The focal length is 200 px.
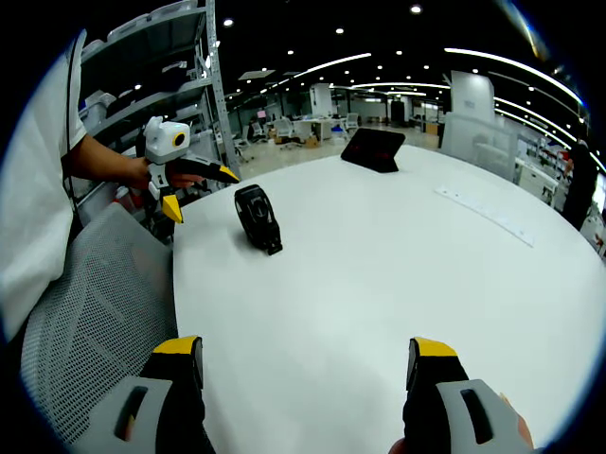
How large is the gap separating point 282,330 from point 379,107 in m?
6.649

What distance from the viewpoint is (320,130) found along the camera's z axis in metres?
4.240

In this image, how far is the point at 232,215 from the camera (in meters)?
0.412

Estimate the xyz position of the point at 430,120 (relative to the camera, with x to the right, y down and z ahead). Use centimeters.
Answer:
(360.3, -347.0, 419.6)

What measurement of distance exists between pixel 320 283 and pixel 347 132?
5508mm

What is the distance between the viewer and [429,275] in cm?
21.9

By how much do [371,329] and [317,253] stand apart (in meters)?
0.134

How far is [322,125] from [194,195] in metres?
4.219

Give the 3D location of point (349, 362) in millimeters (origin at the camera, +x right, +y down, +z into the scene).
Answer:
(40, 111, 154)

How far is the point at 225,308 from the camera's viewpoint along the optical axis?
0.217 meters

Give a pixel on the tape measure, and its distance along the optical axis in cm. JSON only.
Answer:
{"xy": [257, 216], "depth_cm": 27.7}

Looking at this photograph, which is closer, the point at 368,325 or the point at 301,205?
the point at 368,325

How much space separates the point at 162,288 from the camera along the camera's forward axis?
0.841 ft

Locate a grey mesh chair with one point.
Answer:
[96,303]

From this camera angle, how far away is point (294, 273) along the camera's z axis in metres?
0.253

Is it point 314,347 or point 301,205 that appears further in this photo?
point 301,205

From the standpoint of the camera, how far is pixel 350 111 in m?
5.102

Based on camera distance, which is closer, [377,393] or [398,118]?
[377,393]

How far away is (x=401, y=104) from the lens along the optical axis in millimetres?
4544
